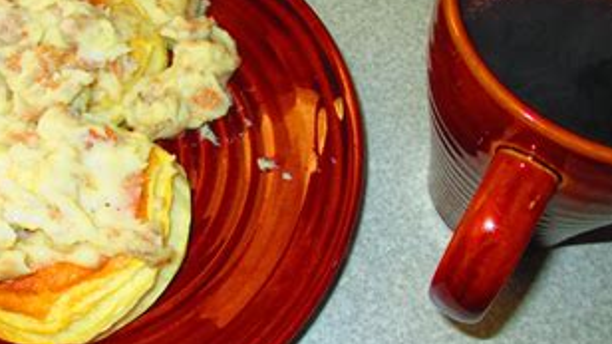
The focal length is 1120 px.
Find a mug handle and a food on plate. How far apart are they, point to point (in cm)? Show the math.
Mug handle: pixel (491, 235), depth ≈ 32.0 cm
Food on plate: pixel (60, 138), depth ≈ 39.0 cm
Difference in the image plane ≈ 14.0 cm
Depth difference = 39.0 − 32.0 = 7.0 cm
Total distance = √(difference in the image plane² + depth difference²) = √(14.0² + 7.0²) = 15.7 cm
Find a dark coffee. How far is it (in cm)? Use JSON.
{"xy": [587, 64], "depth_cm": 37.7}
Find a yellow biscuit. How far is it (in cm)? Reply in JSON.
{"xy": [86, 289], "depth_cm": 38.2}
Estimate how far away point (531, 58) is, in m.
0.375
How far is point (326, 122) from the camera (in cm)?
41.3
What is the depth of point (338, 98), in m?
0.413
